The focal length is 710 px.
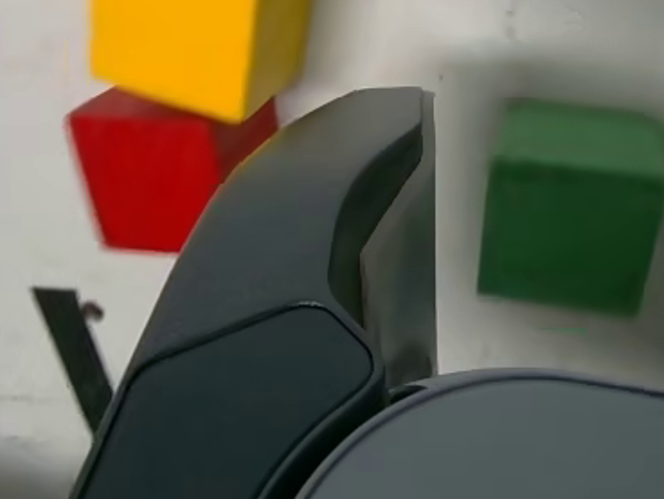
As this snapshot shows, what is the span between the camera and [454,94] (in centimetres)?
18.1

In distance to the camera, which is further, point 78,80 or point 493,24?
point 78,80

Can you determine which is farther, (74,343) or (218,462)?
(74,343)

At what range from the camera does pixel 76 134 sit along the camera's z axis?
0.19 metres

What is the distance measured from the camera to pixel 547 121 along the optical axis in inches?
6.56

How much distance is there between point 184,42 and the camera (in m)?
0.16

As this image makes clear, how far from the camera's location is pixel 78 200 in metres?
0.24

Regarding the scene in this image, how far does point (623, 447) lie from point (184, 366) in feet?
0.14

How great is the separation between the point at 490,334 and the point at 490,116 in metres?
0.07

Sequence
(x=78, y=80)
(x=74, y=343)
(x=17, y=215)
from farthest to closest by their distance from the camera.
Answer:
(x=74, y=343) → (x=17, y=215) → (x=78, y=80)

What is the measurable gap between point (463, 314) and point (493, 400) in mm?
158

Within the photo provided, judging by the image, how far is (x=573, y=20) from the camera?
0.16 metres

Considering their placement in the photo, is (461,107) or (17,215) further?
(17,215)

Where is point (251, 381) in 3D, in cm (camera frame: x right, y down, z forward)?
(-0.8, 1.3, 7.2)

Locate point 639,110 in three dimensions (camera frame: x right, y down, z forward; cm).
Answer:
(7.7, -3.5, 16.7)

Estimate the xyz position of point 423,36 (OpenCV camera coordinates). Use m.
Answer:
(0.024, -0.054, 0.174)

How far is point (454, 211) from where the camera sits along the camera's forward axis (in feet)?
0.66

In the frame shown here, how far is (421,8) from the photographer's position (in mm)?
170

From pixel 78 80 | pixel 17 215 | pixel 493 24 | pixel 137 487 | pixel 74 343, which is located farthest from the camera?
pixel 74 343

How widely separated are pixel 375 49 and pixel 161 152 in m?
0.06

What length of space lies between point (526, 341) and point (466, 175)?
6.0 centimetres

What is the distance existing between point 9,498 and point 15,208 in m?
0.17

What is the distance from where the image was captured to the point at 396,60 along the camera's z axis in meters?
0.18
